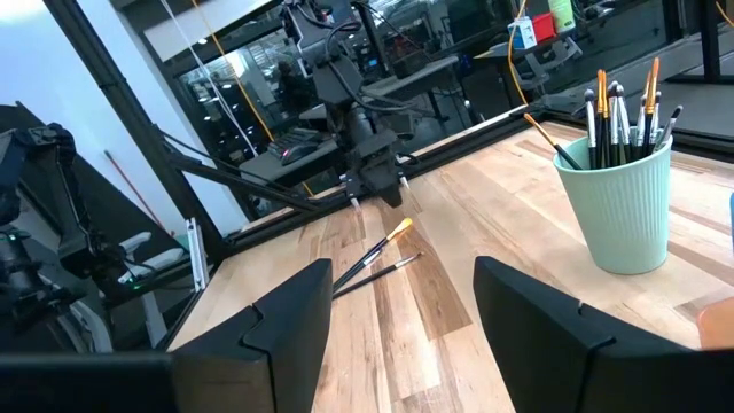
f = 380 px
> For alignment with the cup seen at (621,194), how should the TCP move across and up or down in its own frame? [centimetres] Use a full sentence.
To line the gripper up with the cup seen at (621,194) in its own frame, it should move 17.1 centimetres to the right and 3.3 centimetres down.
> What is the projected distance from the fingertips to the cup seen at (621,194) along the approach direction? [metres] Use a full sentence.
The fingertips would draw level with the cup seen at (621,194) after a forward move of 0.168 metres.
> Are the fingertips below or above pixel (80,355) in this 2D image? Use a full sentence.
In the 2D image, the fingertips are above pixel (80,355).
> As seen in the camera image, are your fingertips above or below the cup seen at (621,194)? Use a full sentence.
The fingertips appear below the cup seen at (621,194) in the camera image.
